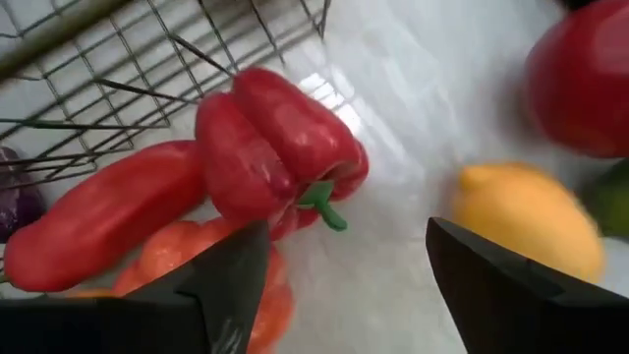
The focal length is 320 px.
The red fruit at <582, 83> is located 12.1 cm from the end effector's fingertips.
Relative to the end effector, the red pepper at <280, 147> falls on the left.
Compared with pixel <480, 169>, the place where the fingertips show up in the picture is lower.
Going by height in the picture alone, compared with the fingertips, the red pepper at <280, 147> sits higher.
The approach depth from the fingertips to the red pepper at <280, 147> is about 2.5 cm.
